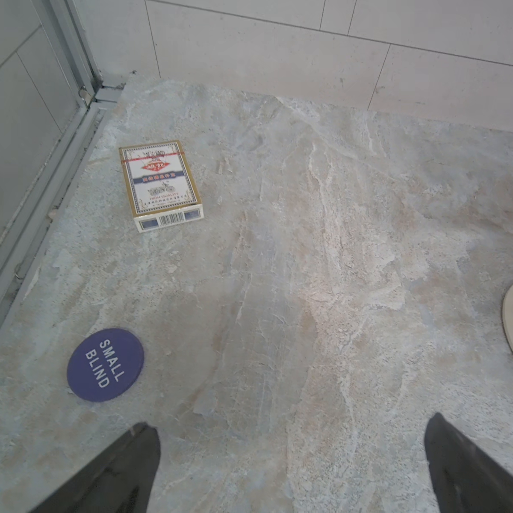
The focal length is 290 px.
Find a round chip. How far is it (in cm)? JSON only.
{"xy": [104, 364], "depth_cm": 19.7}
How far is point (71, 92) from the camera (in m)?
0.366
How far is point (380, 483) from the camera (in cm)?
19.0
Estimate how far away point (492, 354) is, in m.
0.250
